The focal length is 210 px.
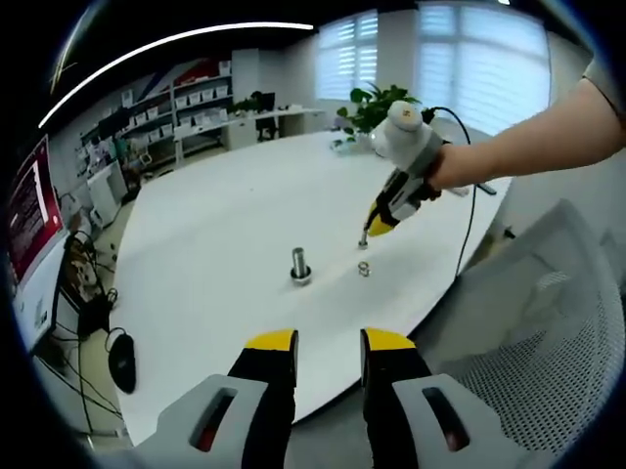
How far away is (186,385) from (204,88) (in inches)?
215.41

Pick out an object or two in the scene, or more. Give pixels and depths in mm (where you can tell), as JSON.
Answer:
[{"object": "grey mesh chair", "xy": [548, 342]}, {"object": "potted plant", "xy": [381, 103], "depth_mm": 796}, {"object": "stud", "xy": [300, 266], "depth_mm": 328}, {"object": "monitor", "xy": [29, 210]}]

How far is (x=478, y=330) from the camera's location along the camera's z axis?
9.86 inches

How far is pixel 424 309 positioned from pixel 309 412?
9.42 inches

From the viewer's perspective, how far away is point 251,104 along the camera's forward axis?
270.1 centimetres

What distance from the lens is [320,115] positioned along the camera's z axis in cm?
316.1

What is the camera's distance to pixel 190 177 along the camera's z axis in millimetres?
765

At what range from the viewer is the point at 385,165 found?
0.809 m

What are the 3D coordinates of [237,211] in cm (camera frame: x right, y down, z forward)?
(-24.1, -7.2, 52.7)

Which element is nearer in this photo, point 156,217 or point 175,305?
point 175,305

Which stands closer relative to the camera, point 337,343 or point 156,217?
point 337,343

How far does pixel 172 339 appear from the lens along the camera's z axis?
24.3 cm

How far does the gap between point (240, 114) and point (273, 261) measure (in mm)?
3432

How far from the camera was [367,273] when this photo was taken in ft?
1.207

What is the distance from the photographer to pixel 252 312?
0.990 ft

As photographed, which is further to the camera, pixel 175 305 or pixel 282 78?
pixel 282 78

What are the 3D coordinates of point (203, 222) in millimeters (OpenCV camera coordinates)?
(-328, -42, 491)

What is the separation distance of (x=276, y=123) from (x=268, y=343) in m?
4.220
